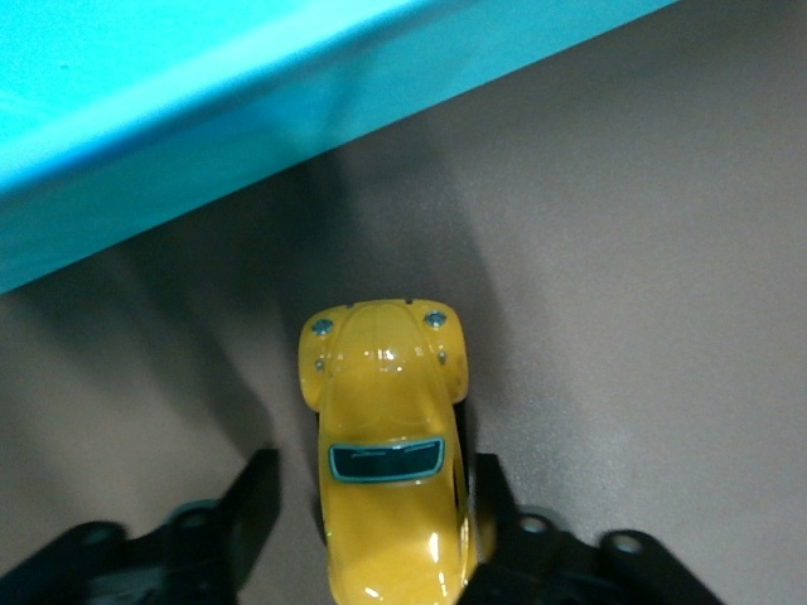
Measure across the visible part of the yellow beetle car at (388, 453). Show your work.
Physical size ≈ 3.8 cm
Edge pixels: (319, 456), (459, 450)
Size in pixels = √((459 - 319)² + (456 - 450)²) = 140 px
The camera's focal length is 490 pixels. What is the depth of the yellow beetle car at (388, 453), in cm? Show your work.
Depth = focal length × physical size / size in pixels = 490 × 3.8 / 140 = 13.3 cm
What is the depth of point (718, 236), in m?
0.147
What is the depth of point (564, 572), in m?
0.103
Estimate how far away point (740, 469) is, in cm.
16.2
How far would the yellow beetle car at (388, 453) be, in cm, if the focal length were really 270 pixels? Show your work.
Depth = focal length × physical size / size in pixels = 270 × 3.8 / 140 = 7.3 cm
